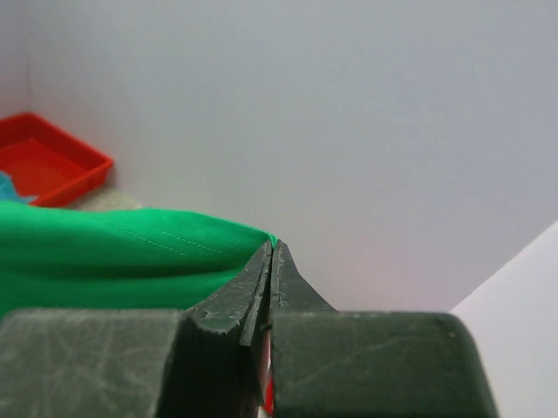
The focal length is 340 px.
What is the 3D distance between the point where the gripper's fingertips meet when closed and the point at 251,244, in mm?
25

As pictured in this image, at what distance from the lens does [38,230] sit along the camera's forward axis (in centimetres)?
16.9

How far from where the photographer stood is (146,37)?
0.714 meters

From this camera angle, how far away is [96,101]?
33.29 inches

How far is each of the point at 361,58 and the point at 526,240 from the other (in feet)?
1.487

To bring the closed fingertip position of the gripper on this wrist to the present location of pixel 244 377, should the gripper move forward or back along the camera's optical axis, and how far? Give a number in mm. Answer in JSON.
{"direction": "back", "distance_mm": 87}

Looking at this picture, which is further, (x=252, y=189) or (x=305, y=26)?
(x=252, y=189)

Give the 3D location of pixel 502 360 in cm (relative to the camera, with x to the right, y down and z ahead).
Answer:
(34.2, 24.3, 53.5)

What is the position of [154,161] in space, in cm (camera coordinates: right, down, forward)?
(-33.3, -11.6, 87.0)

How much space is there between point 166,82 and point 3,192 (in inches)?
18.37

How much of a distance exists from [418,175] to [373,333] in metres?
0.668

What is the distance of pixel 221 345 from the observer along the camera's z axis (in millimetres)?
47

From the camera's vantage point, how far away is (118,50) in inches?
29.69

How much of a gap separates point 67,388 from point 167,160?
878 mm

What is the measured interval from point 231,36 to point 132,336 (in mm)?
710

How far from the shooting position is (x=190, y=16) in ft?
2.168

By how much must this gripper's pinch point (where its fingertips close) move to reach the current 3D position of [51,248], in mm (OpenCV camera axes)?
(-112, 2, 21)

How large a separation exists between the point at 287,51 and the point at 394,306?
2.022 feet

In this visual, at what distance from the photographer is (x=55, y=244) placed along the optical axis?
0.170 meters

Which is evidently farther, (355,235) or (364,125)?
(355,235)

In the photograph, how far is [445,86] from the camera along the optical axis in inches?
22.13

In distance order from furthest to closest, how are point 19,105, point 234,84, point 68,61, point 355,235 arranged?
point 19,105 > point 68,61 > point 355,235 > point 234,84

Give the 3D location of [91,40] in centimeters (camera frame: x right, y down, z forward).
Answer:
(-43.7, -37.6, 76.5)

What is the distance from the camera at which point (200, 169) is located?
0.830 m

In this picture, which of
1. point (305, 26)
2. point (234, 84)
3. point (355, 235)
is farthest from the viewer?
point (355, 235)

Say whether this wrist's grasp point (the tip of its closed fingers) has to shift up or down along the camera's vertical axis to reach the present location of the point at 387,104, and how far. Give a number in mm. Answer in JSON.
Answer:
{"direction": "up", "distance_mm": 202}

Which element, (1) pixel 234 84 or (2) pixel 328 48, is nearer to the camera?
(2) pixel 328 48
